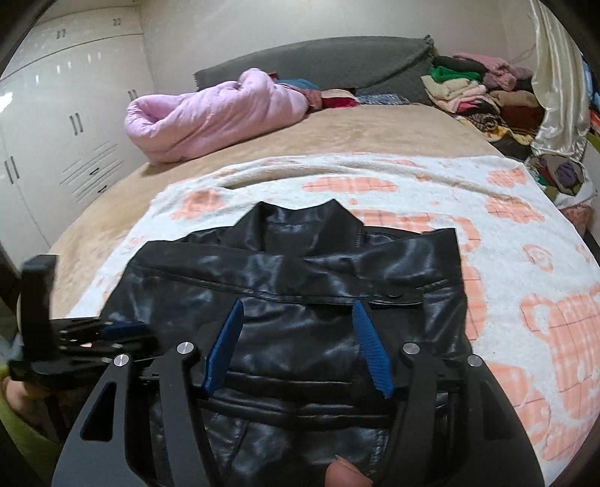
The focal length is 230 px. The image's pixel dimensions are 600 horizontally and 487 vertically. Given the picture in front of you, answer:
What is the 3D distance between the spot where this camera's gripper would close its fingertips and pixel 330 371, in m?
0.06

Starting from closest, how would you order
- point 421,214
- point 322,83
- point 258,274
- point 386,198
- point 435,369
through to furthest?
point 435,369
point 258,274
point 421,214
point 386,198
point 322,83

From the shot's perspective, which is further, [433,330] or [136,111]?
[136,111]

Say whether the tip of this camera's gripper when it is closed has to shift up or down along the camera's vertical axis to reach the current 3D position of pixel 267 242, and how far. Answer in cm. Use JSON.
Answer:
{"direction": "up", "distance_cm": 4.1}

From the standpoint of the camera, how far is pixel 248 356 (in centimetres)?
17.0

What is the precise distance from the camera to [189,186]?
1.792 ft

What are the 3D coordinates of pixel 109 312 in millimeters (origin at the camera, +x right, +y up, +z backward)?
(-246, -87, -213)

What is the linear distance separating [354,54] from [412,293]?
1964mm

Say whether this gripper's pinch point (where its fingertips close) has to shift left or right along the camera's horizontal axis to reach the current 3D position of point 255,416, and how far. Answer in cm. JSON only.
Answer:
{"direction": "left", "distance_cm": 3.6}

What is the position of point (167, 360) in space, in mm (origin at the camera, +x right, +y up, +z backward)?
(-48, -42, -66)

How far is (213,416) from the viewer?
147mm

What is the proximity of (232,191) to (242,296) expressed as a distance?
1.036ft

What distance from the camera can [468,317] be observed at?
0.18 meters

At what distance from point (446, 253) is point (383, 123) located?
0.87 m

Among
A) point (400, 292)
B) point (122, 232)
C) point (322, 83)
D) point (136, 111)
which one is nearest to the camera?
point (400, 292)

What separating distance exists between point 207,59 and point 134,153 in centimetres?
128.4

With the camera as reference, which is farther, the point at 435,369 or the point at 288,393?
the point at 288,393

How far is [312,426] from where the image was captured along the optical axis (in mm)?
135

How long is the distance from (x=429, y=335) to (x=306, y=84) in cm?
149.7

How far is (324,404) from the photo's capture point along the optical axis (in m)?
0.14

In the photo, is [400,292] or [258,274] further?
[258,274]

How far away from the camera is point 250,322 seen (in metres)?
0.20

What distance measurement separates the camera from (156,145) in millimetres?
839

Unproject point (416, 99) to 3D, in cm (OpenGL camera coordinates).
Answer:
(91.7, 114.9, -136.5)

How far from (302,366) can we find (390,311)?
0.08 metres

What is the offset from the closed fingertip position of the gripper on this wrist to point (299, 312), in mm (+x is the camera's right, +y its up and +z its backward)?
(-1, -22, -69)

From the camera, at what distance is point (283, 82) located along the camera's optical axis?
44.11 inches
